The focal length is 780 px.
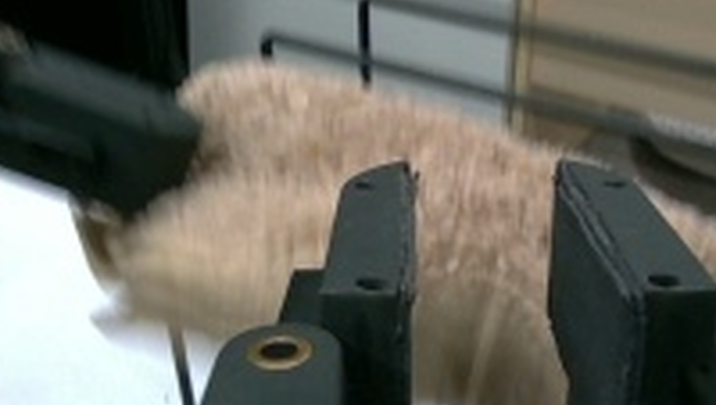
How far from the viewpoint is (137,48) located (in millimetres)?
1702

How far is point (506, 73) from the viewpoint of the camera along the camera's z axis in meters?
1.562

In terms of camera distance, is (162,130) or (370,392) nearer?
(370,392)

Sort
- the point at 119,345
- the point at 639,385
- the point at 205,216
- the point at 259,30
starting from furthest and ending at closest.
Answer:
the point at 259,30 > the point at 119,345 > the point at 205,216 > the point at 639,385

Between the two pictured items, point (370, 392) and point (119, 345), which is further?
point (119, 345)

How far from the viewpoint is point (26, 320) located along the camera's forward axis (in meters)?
0.541

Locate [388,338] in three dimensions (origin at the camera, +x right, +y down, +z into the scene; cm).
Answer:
(0.3, 1.2, 7.2)

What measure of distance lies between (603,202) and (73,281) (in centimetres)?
54.4

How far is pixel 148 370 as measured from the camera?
495 millimetres

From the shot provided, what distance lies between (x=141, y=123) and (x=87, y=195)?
20 millimetres

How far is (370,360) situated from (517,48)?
1.543 metres

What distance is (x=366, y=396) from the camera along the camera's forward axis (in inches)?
2.88

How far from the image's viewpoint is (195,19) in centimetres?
201.1

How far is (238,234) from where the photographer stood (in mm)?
152

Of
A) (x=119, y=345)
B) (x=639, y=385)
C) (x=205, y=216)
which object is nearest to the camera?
(x=639, y=385)

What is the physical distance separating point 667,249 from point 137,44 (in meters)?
1.733

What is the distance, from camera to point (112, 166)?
0.549ft

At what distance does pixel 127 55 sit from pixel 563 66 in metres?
0.943

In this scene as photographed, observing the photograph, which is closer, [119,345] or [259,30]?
[119,345]

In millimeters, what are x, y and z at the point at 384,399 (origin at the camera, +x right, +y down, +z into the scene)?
(3, 18, 73)

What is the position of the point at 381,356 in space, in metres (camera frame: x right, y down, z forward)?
(0.002, 0.014, 0.073)

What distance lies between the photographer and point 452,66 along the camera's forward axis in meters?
1.625
